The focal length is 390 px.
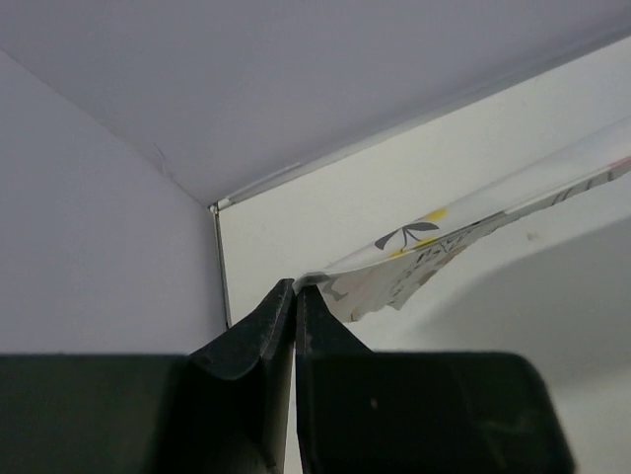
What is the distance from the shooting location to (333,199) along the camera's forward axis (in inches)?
26.64

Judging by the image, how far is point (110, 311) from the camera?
1.521 ft

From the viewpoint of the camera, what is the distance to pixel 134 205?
0.574 m

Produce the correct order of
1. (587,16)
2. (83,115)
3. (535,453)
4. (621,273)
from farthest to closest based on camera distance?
(587,16) > (83,115) > (621,273) > (535,453)

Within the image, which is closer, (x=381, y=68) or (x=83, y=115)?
(x=83, y=115)

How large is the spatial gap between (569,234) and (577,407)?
0.216 meters

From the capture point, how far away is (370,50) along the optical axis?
545 millimetres

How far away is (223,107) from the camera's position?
578 mm

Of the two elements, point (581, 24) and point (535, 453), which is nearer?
point (535, 453)

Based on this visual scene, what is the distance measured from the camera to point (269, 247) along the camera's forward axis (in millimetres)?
689

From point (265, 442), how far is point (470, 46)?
654 mm

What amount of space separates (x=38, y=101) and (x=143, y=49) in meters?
0.141

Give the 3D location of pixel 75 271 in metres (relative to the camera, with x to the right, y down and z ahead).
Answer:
(-0.268, 0.032, 0.433)

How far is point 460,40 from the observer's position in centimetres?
56.2

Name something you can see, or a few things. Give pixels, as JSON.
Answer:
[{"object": "cloth", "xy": [413, 259]}]

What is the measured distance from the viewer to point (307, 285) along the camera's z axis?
132mm

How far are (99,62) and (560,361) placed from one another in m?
0.675

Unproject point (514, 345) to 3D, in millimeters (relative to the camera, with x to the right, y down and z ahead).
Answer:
(257, 129, 485)
